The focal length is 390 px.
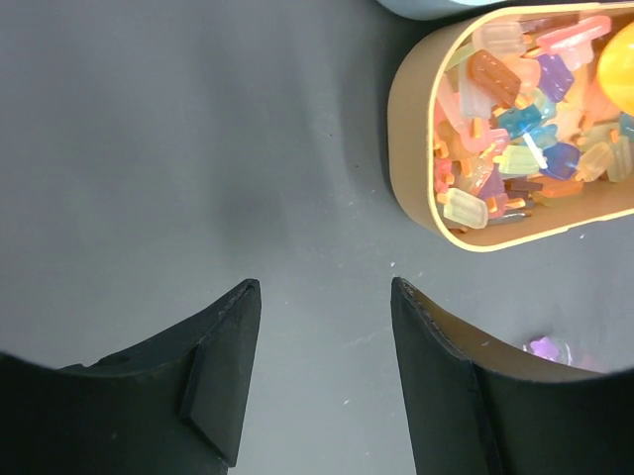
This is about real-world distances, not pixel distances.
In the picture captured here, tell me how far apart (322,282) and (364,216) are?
4.1cm

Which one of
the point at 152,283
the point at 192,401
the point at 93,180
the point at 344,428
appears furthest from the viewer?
the point at 344,428

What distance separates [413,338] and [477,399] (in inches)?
1.84

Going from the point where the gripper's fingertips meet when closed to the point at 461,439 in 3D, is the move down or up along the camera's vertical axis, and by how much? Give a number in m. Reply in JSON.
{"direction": "down", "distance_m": 0.018}

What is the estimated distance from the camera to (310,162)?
0.598 ft

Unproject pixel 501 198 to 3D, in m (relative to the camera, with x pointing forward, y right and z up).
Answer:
(0.193, 0.090, 0.020)

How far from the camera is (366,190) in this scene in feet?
0.645

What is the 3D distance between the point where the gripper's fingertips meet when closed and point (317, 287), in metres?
0.057

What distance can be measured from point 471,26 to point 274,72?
0.261 ft

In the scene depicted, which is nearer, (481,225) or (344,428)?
(481,225)

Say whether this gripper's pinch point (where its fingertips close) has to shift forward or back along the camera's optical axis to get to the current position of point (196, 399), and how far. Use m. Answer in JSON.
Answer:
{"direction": "back", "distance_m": 0.071}

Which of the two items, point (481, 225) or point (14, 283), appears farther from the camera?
point (481, 225)

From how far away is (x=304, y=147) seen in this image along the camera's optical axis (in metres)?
0.179

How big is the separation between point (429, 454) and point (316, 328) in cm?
12.5

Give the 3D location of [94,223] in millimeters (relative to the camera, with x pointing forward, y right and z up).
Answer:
(159, -94, 6)

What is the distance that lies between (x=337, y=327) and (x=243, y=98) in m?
0.129

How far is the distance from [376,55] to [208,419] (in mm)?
162

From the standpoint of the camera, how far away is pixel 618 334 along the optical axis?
318 millimetres

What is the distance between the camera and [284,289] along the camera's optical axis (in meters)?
0.199

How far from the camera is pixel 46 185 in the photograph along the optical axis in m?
0.149

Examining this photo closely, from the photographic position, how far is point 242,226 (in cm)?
18.1

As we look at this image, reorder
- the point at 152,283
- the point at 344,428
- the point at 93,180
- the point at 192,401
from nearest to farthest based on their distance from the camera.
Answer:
the point at 192,401
the point at 93,180
the point at 152,283
the point at 344,428

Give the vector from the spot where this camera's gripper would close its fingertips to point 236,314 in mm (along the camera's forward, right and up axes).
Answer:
(-39, -25, -3)

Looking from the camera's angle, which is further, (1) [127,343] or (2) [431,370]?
(1) [127,343]

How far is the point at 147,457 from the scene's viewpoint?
2.48 inches

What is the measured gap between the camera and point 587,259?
274 mm

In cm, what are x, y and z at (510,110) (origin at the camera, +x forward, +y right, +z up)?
(18.8, 9.2, 6.3)
